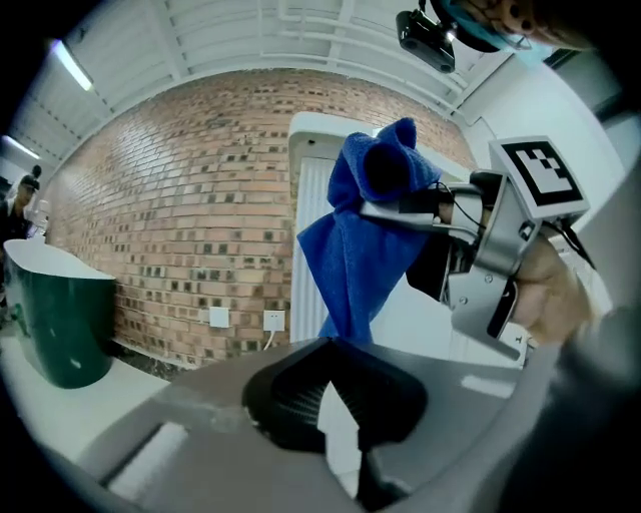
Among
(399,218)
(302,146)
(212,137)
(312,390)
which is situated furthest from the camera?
(212,137)

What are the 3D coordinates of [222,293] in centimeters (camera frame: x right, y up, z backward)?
(-44.1, -13.5, -56.5)

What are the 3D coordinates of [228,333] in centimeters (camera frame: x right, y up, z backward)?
(-41.9, -30.9, -54.9)

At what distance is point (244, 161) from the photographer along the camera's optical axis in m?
0.64

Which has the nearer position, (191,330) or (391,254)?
(391,254)

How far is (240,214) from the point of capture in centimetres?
61.2

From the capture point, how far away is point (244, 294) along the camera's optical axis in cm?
58.2

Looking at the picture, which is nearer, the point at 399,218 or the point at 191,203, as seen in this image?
the point at 399,218

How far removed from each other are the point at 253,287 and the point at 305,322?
0.50 m

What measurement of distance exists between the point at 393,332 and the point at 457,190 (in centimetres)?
19.7

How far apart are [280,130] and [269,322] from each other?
1015mm

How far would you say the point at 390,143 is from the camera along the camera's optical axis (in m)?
0.07

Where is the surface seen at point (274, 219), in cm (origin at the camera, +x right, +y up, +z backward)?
(-22.7, 18.4, -63.7)

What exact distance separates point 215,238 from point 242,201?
0.683ft

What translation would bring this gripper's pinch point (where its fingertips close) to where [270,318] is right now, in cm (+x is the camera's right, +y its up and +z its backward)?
(-23.9, -18.4, -47.9)

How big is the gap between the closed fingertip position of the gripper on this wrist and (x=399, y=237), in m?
0.09

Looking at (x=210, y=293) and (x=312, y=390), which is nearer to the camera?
(x=312, y=390)

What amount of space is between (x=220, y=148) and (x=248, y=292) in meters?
0.80

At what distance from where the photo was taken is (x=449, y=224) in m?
0.09

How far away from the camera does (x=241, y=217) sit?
61.1 centimetres

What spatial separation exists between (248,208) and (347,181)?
641 mm

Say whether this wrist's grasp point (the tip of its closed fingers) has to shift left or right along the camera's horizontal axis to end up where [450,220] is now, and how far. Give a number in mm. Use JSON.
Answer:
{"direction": "right", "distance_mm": 79}

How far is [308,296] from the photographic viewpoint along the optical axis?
17.8cm

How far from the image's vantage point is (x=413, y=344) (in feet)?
0.68

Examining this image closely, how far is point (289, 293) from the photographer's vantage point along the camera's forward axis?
61.6cm

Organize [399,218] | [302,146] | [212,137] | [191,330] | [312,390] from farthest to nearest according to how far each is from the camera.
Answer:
[212,137] → [191,330] → [302,146] → [399,218] → [312,390]

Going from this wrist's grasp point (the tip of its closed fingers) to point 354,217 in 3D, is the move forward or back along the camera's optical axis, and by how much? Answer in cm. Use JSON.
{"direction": "forward", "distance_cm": 2.2}
